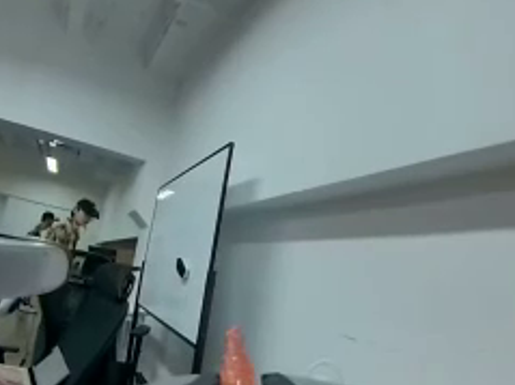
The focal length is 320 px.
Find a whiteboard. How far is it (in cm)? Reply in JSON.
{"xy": [186, 216], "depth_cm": 171.8}
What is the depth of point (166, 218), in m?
2.036
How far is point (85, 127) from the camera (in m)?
2.902
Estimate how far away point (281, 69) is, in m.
1.471
